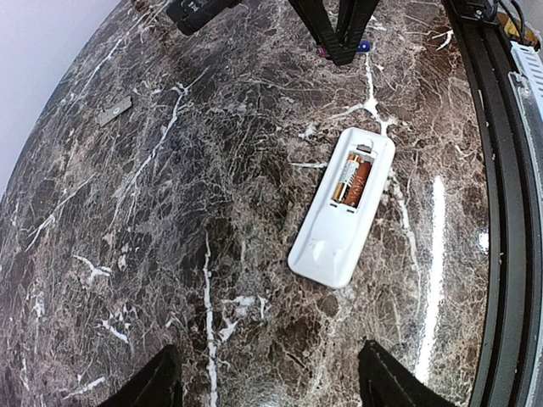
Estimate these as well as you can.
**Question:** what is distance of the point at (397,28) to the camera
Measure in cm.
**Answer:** 29.1 centimeters.

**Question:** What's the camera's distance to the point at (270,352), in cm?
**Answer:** 20.3 centimeters.

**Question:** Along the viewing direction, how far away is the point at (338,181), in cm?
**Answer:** 21.9 centimeters.

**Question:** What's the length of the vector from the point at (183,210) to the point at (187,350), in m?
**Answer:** 0.128 meters.

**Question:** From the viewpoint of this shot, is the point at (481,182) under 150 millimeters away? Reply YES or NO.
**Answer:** NO.

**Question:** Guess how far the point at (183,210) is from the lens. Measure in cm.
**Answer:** 26.8 centimeters.

